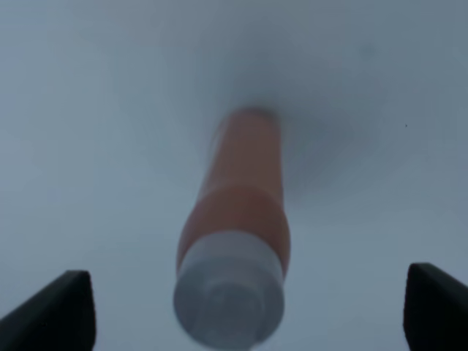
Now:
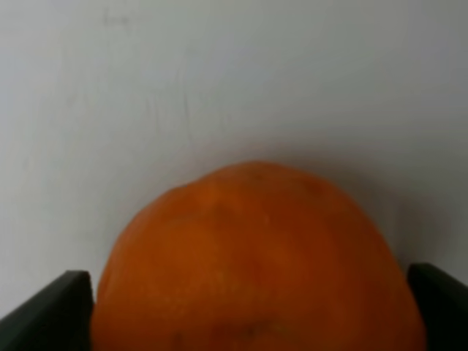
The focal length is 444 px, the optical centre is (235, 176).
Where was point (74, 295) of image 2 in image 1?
on the gripper
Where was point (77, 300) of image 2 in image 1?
on the gripper
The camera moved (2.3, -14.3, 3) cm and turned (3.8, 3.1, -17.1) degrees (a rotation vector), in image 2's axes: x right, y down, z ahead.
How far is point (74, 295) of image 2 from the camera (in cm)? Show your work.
Match in image 1: it moves with the camera, so can't triangulate
Depth ≈ 11.5 cm
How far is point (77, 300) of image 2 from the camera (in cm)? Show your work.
Match in image 1: it moves with the camera, so can't triangulate
Depth ≈ 11.6 cm
